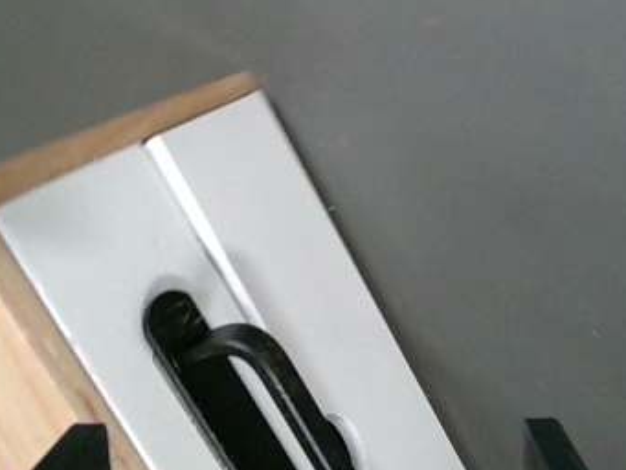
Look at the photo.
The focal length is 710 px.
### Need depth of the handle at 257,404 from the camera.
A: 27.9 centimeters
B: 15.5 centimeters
A

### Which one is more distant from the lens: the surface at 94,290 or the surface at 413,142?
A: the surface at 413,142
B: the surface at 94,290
A

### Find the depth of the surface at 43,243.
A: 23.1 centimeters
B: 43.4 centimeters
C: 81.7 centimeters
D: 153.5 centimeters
A

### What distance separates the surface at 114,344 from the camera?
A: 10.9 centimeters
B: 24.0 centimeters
B

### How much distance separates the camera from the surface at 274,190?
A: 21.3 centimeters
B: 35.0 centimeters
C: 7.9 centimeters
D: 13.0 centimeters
B

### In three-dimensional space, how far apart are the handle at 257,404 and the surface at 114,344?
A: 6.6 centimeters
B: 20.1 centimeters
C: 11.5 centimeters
A

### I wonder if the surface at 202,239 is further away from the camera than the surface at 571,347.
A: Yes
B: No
B

